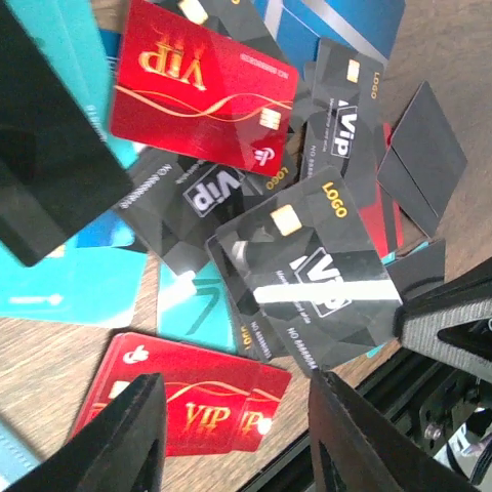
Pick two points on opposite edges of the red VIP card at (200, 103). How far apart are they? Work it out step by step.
Actual span: about 5.4 cm
Opposite edges: (188, 154), (218, 34)
Span in pixels = sqrt((218 - 188)^2 + (154 - 34)^2) = 124 px
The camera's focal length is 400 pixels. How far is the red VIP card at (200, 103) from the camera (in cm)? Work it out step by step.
Distance from the camera = focal length * actual span / span in pixels = 400 * 5.4 / 124 = 17.4 cm
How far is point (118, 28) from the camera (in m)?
0.156
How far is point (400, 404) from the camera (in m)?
0.323
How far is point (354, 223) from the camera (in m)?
0.162
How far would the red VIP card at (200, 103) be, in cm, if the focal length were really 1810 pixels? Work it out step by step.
Distance from the camera = focal length * actual span / span in pixels = 1810 * 5.4 / 124 = 78.8 cm
